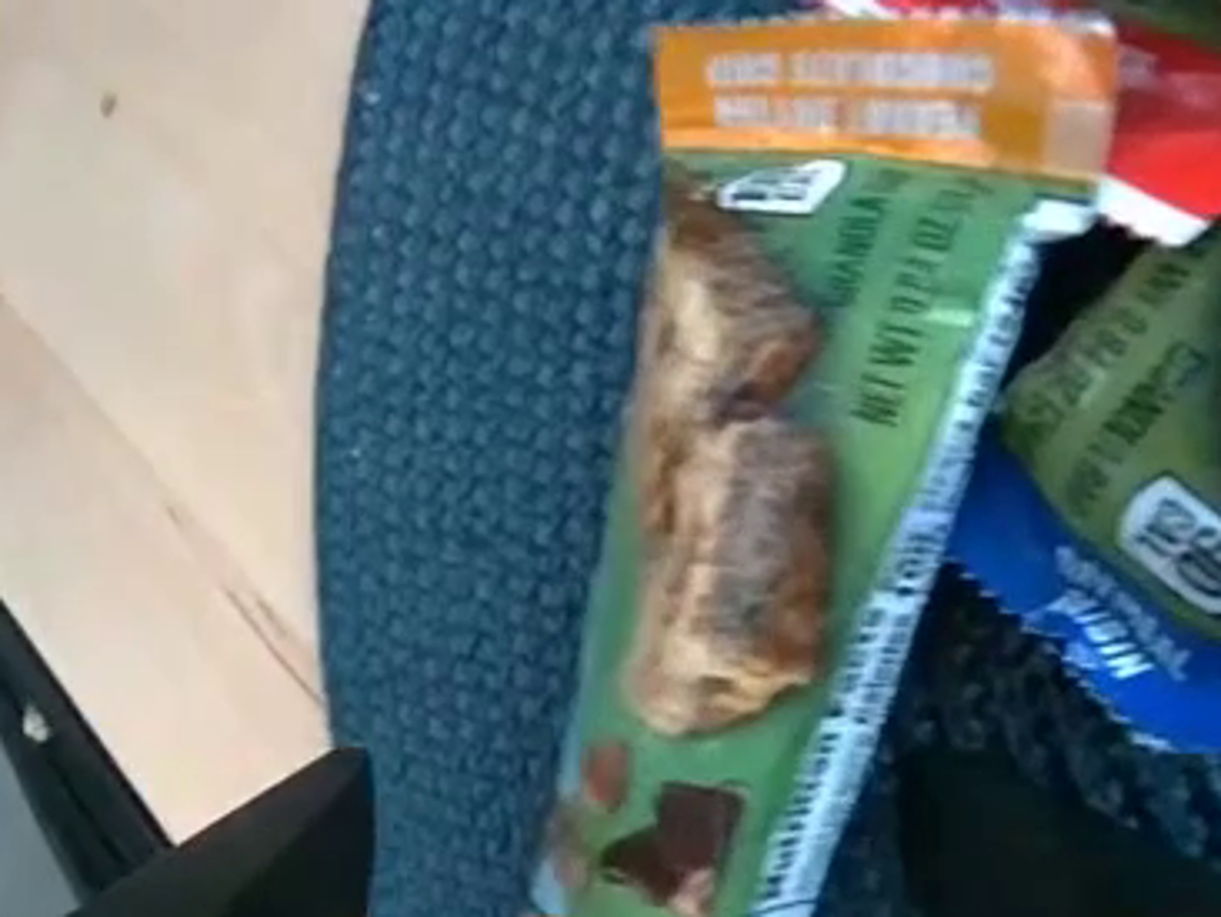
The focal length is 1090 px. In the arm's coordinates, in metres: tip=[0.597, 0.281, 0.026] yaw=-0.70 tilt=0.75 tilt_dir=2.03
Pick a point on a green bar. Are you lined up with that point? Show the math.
Green bar: at (775, 571)
Spot straight below the gripper: (648, 783)
Offset right in the image ~ 0.015 m
Offset up in the image ~ 0.022 m
Image right, in the arm's axes = (cos(yaw), sin(yaw)) = (cos(-0.70), sin(-0.70)) = (0.765, -0.644)
Image up, in the arm's axes = (-sin(yaw), cos(yaw)) = (0.644, 0.765)
Move = offset right * image right + offset up * image up = 0.015 * (0.765, -0.644) + 0.022 * (0.644, 0.765) = (0.026, 0.007) m
Target = tip + move = (0.597, 0.281) + (0.026, 0.007) = (0.623, 0.288) m
Length of the move = sqrt(0.026**2 + 0.007**2) = 0.027 m
Lined up (within 0.02 m)? 0.027 >= 0.02, so no
